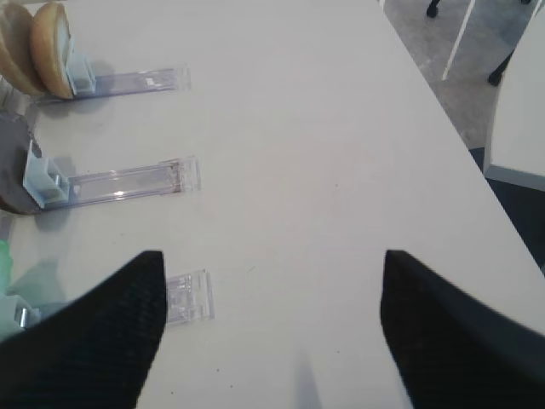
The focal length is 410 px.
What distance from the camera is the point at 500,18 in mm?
1829

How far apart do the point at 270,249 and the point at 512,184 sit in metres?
0.254

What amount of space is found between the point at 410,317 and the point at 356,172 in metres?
0.274

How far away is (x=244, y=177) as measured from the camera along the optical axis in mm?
358

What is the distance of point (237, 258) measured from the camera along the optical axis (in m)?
0.310

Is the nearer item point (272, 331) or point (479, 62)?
point (272, 331)

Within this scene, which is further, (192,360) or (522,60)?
(522,60)

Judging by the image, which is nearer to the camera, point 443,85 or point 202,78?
point 202,78

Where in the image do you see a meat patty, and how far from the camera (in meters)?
(13, 170), 0.284 meters

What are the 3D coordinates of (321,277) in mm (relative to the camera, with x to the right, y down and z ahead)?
(34, 63, 305)

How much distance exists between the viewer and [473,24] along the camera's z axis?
1803mm

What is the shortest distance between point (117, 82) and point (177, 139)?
105 millimetres

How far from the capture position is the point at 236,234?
1.059ft

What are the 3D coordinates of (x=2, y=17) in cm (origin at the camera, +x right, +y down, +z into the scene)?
(-20.7, -13.2, 31.6)

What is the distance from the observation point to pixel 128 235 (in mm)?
317

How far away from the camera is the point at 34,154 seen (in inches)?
11.88

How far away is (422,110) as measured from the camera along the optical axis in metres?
0.423

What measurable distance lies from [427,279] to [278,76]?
378 mm
